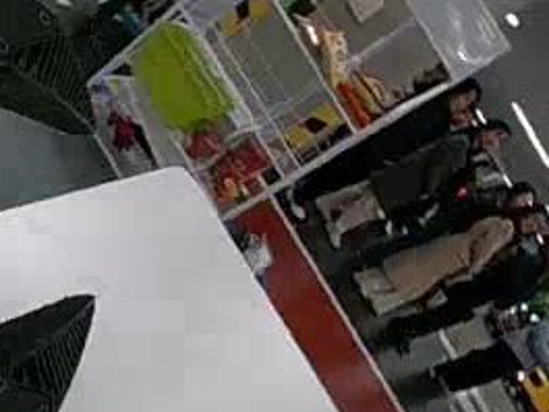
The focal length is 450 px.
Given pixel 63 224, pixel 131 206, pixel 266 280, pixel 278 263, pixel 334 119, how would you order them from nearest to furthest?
pixel 63 224
pixel 131 206
pixel 334 119
pixel 266 280
pixel 278 263

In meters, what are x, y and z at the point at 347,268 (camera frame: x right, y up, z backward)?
(0.632, -0.547, -3.952)

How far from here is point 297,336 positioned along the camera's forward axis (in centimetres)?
253.9

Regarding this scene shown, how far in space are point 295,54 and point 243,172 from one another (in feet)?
2.657

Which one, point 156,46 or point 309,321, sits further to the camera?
point 309,321

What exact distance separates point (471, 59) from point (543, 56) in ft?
14.950

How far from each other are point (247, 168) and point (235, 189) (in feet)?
0.288

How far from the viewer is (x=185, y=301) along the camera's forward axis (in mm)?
468

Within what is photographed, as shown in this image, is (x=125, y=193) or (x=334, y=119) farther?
(x=334, y=119)

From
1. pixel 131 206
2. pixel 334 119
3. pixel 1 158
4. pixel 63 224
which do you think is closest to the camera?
pixel 63 224

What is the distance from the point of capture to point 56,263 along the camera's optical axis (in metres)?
0.351

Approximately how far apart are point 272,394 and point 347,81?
1128 mm

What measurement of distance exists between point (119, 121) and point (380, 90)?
99.3cm

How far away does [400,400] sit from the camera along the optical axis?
3428mm

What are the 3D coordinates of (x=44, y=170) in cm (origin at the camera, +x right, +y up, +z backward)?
(-79.8, 12.2, -152.6)

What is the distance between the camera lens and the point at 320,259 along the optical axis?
351.3 centimetres

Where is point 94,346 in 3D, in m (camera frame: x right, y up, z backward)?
(-0.141, -0.110, -0.342)

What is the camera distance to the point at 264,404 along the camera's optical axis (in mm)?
495

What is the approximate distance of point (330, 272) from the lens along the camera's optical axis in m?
3.567

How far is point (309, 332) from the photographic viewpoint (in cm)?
269.0

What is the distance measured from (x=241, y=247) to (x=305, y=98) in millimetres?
796

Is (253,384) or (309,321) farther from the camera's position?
(309,321)

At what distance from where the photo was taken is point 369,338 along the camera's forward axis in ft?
11.623
